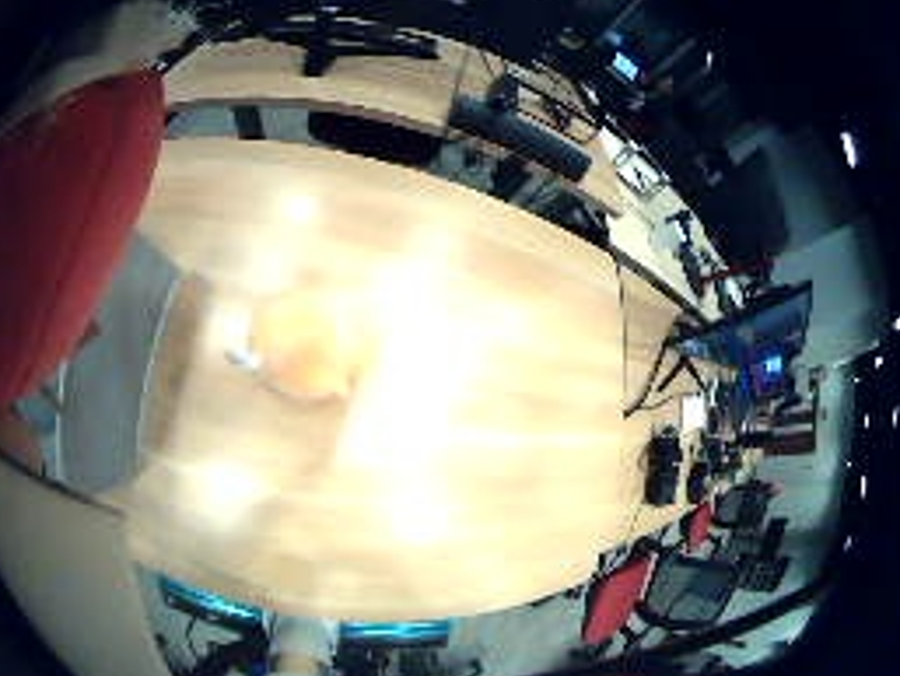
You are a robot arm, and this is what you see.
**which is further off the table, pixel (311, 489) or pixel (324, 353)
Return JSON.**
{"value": "pixel (324, 353)"}

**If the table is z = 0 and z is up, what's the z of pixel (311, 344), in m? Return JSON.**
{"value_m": 0.097}

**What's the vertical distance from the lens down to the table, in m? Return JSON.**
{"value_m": 0.353}

